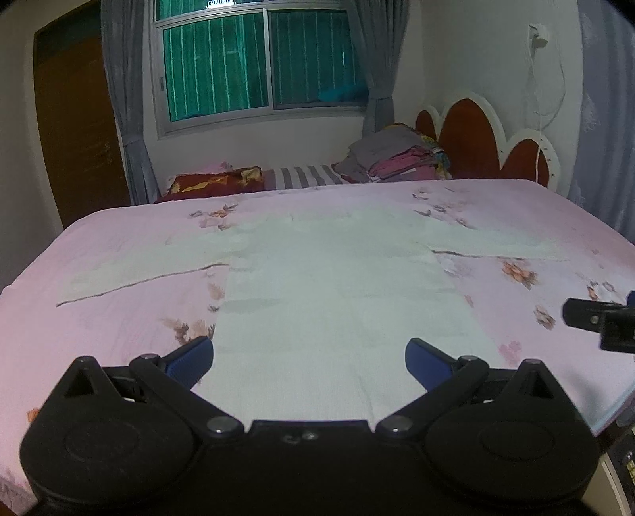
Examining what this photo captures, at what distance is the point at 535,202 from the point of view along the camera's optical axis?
76.7 cm

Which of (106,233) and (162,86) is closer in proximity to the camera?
(106,233)

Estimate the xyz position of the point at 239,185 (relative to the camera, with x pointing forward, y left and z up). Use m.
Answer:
(1.511, 0.398, 0.452)

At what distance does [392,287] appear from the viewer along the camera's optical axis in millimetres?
454

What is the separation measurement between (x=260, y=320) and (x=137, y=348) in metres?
0.19

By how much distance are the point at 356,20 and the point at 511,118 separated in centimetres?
133.2

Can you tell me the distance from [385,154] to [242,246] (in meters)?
1.43

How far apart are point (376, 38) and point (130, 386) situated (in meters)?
2.42

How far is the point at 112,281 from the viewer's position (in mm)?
485

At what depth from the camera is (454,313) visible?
395 millimetres

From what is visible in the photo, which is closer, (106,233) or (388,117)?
(106,233)

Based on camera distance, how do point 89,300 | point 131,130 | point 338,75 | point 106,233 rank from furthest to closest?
point 338,75 > point 131,130 > point 106,233 > point 89,300

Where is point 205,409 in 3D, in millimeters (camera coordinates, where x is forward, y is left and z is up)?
(65, 27, -35)

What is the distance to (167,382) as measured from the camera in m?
0.08

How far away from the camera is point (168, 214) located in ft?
2.44

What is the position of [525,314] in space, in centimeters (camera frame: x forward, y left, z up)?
(37.7, -33.6, -7.1)

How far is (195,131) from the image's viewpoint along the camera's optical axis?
6.264ft

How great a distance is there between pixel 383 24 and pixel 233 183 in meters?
1.67

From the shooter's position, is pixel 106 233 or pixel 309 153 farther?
pixel 309 153

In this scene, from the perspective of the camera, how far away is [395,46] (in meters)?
1.72

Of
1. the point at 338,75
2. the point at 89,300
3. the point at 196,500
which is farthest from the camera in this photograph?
the point at 338,75

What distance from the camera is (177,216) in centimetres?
73.1

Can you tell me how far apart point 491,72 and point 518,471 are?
1.90 meters
